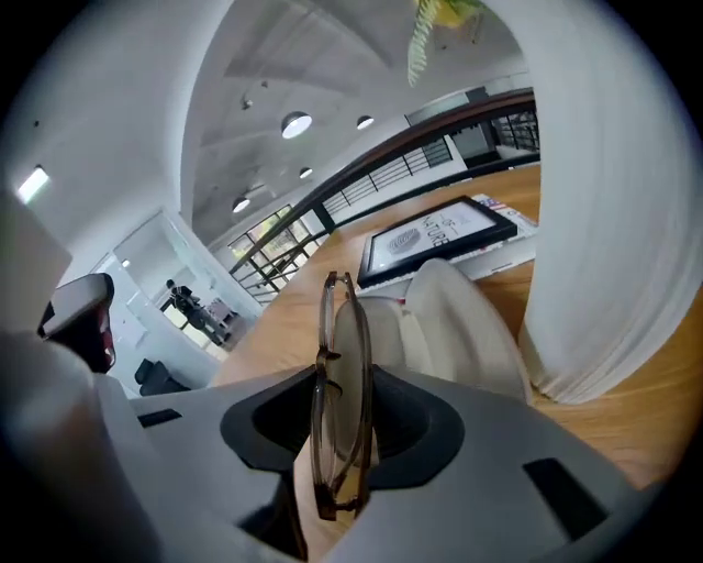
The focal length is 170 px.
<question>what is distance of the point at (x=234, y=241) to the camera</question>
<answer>490.1 centimetres, roughly.</answer>
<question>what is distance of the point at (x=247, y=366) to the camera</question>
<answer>31.8 centimetres, roughly.</answer>
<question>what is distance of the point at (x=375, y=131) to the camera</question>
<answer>461.2 centimetres, roughly.</answer>
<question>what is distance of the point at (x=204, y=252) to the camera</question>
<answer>195.0 centimetres, roughly.</answer>
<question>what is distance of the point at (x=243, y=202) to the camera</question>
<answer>363.8 centimetres, roughly.</answer>
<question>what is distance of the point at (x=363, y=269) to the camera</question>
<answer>24.3 centimetres, roughly.</answer>
